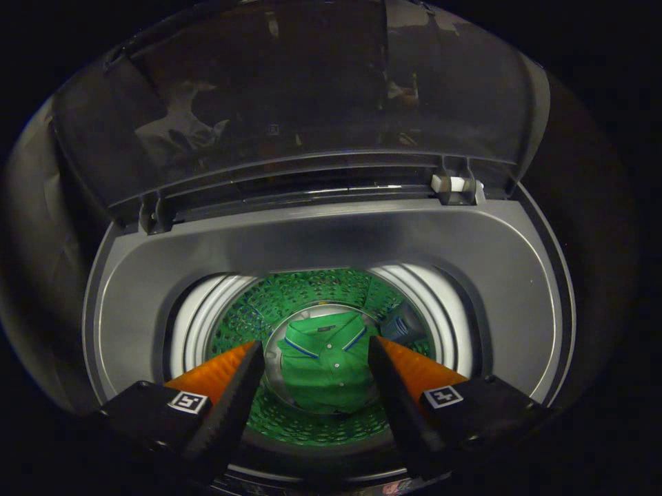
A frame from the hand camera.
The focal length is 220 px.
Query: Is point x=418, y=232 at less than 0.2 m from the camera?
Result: yes
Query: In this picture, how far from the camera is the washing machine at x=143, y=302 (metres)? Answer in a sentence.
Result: The distance from the camera to the washing machine at x=143, y=302 is 0.141 m.
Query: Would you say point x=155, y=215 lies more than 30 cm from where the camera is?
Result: no
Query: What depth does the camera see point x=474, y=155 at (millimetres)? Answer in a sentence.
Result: The range from the camera to point x=474, y=155 is 133 mm.
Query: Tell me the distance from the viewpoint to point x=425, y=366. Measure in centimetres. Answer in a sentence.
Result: Looking through the camera, point x=425, y=366 is about 10.2 cm away.
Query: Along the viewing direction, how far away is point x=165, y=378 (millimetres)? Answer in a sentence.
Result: Looking through the camera, point x=165, y=378 is about 131 mm away.
